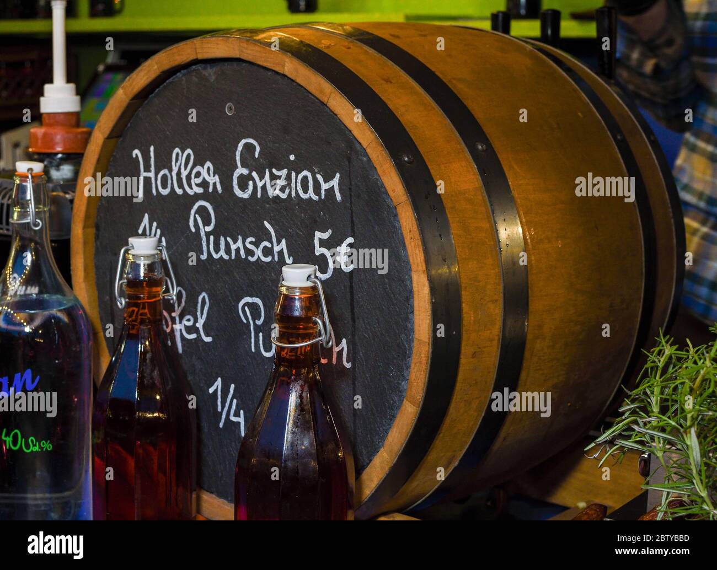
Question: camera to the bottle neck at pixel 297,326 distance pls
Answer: 40.6 inches

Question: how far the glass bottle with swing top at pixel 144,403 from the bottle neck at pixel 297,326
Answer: 7.1 inches

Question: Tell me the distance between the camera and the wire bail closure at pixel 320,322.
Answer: 40.9 inches

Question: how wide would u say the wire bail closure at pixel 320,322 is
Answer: 2.1 inches

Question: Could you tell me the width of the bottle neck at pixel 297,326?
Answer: 1.3 inches

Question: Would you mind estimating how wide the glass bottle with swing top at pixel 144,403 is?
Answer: 3.3 inches

